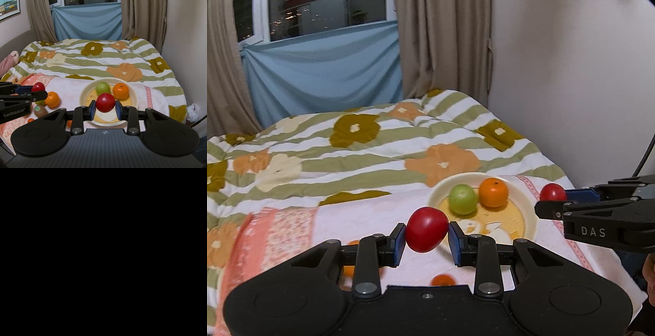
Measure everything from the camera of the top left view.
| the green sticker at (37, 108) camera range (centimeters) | 26.6 |
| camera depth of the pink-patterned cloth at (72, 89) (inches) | 15.2 |
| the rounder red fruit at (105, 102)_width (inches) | 1.2 |
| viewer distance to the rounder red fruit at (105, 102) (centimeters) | 13.1 |
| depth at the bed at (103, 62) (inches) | 33.1 |
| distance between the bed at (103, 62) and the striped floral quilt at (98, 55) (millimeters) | 100 |
